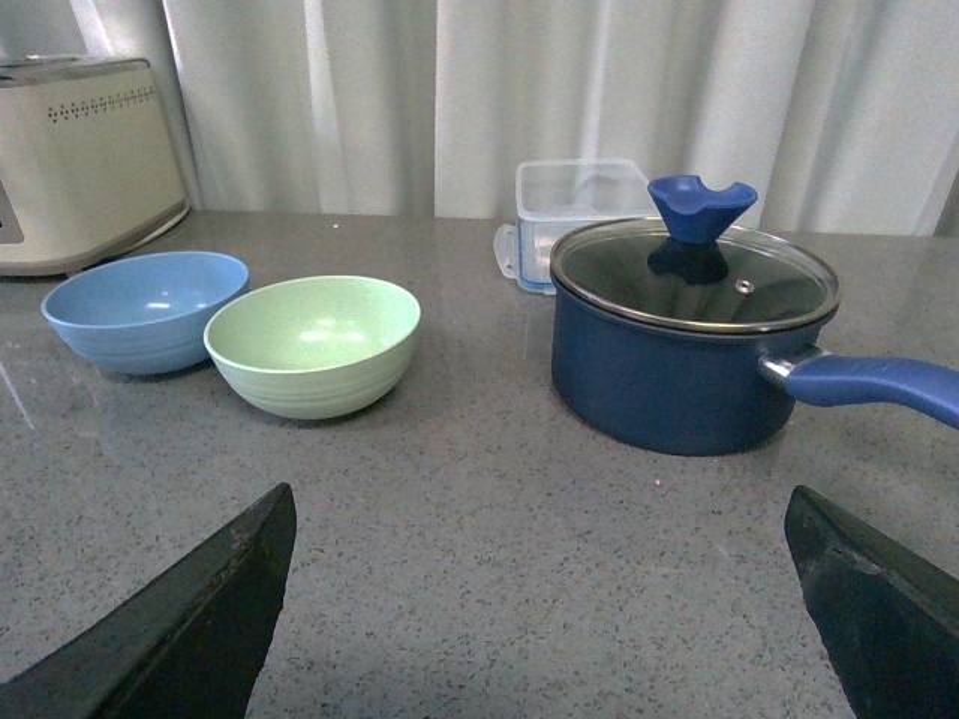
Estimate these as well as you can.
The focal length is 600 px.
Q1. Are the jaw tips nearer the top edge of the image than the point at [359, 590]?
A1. Yes.

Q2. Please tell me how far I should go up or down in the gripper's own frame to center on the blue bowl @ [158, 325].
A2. The gripper's vertical error to the blue bowl @ [158, 325], expressed in its own frame, is 10.1 cm down.

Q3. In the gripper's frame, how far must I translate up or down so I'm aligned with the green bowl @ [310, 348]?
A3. The up/down move of the end effector in its own frame that lines it up with the green bowl @ [310, 348] is 14.0 cm down.

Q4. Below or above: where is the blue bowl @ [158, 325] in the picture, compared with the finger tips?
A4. The blue bowl @ [158, 325] appears above the finger tips in the picture.

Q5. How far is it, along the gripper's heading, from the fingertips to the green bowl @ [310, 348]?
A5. The gripper's remaining advance to be level with the green bowl @ [310, 348] is 31.3 cm.

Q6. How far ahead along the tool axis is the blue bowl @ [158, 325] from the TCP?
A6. The along-axis distance from the fingertips to the blue bowl @ [158, 325] works out to 27.3 cm.

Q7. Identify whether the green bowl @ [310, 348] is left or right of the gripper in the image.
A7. Aligning the TCP with the green bowl @ [310, 348] requires a shift to the left.

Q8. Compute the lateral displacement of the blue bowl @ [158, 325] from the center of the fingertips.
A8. The side-to-side move that centers the gripper on the blue bowl @ [158, 325] is 22.0 cm left.

